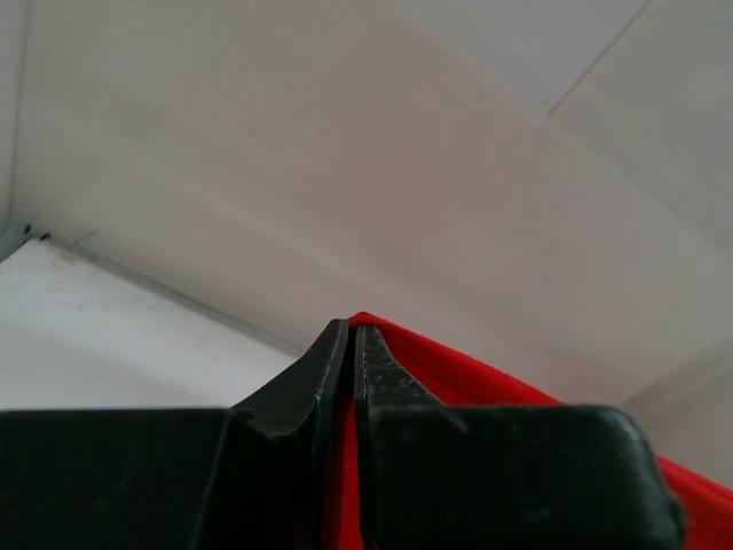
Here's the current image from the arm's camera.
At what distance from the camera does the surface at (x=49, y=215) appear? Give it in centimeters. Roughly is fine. 70 cm
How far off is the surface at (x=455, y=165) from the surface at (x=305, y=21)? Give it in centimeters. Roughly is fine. 26 cm
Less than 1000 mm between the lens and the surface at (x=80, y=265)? Yes
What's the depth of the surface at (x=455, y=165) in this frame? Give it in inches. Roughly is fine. 25 in
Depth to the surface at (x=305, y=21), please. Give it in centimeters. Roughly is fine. 53 cm
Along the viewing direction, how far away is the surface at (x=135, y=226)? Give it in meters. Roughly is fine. 0.71 m
